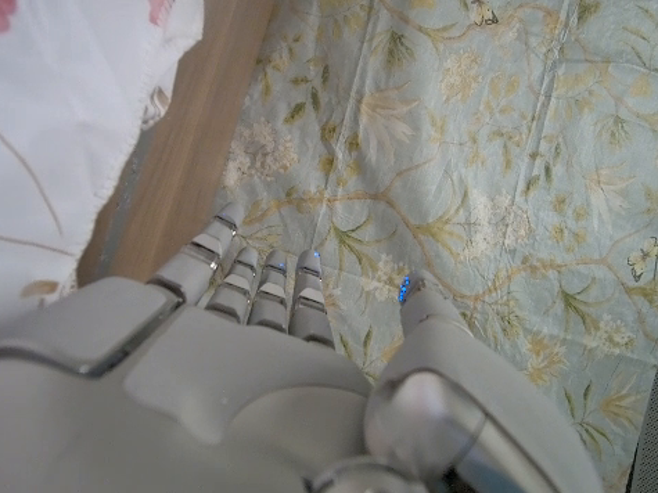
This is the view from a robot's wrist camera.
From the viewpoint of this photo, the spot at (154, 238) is 11.2 in away.
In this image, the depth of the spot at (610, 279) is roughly 24.2 in.
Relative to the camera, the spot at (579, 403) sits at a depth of 23.9 in.
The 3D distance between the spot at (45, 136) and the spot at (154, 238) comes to 8.7 in.
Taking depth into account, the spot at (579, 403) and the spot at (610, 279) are 8.5 in apart.
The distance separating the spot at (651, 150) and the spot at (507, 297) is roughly 14.3 in.
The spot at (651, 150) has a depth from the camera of 24.6 in.
